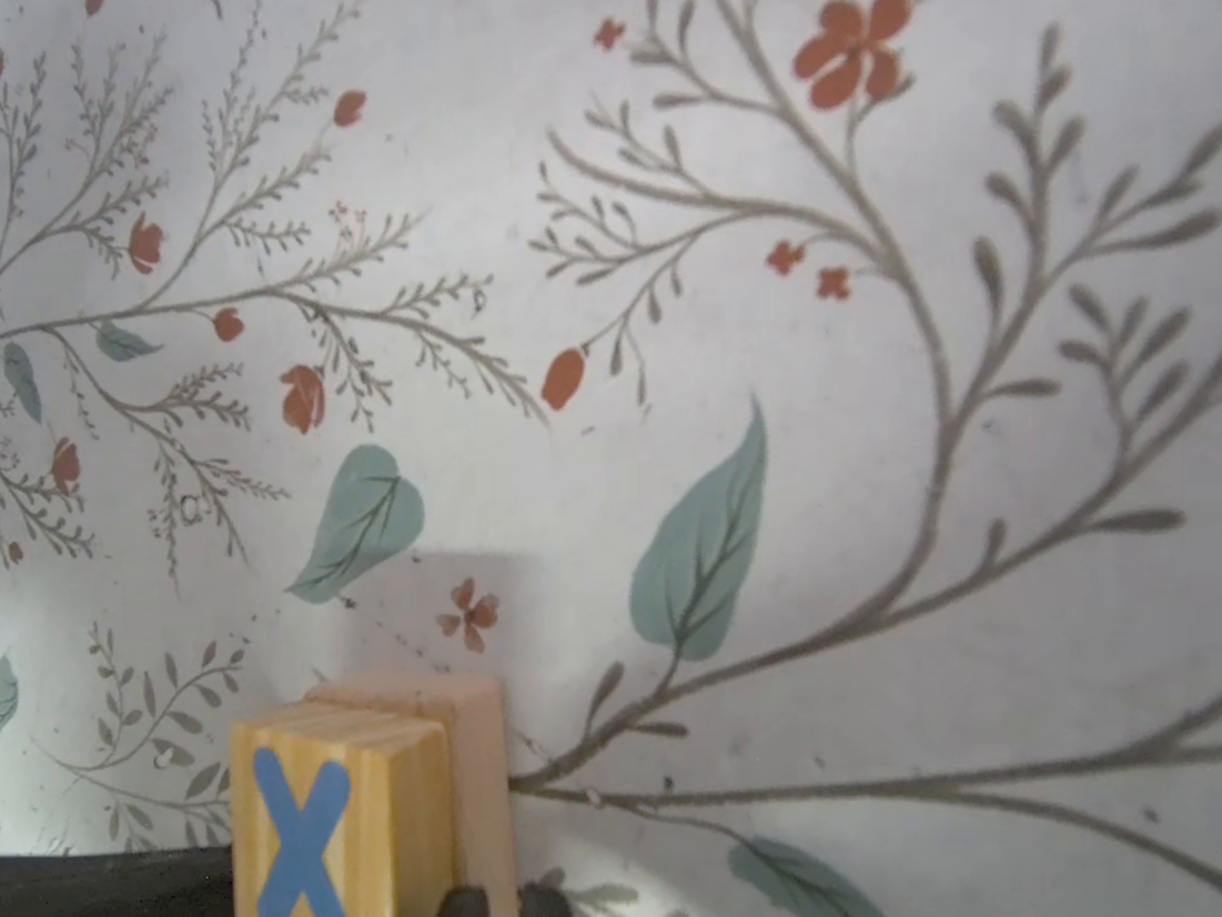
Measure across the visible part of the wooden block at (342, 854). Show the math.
Actual span ≈ 3.1 cm
Edge pixels: (234, 857), (453, 852)
Apparent span = √((453 − 234)² + (857 − 852)²) = 219 px
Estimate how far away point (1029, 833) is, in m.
0.08
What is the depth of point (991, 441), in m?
0.08
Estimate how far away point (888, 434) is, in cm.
8.8
